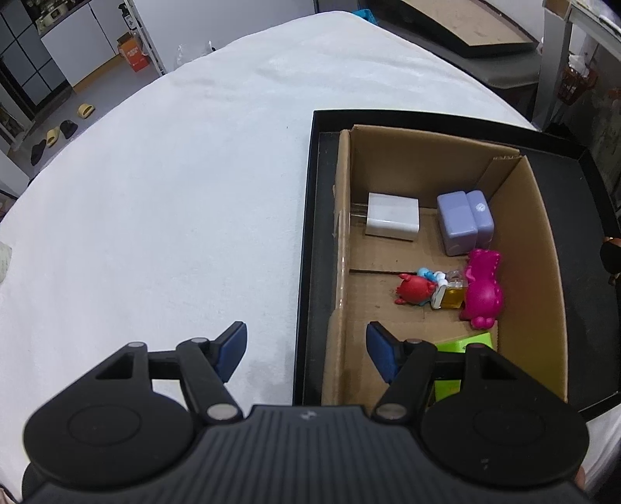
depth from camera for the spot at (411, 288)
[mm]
213 mm
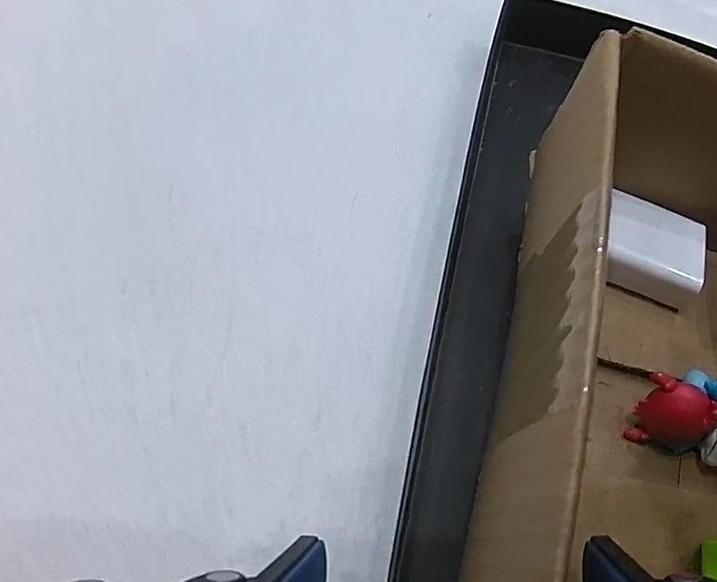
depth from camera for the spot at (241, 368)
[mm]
228 mm
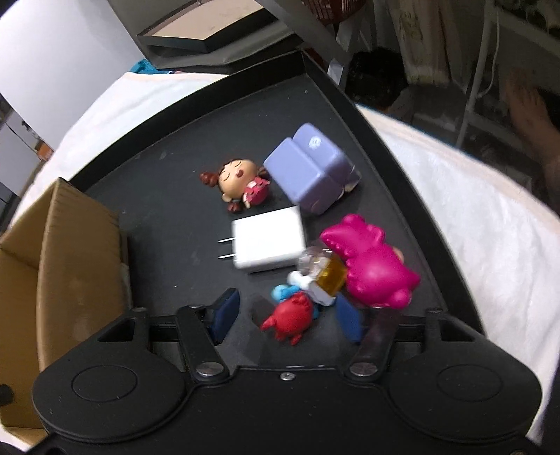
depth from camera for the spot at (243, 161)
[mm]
186 mm
